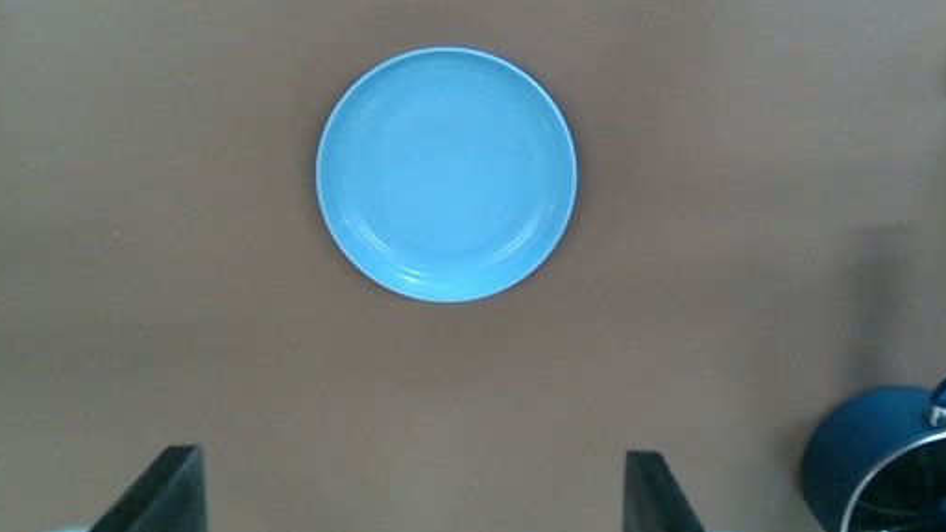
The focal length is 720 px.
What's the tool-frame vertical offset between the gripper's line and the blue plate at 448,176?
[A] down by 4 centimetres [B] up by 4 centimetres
[B]
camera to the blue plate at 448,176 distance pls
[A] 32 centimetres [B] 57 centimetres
[B]
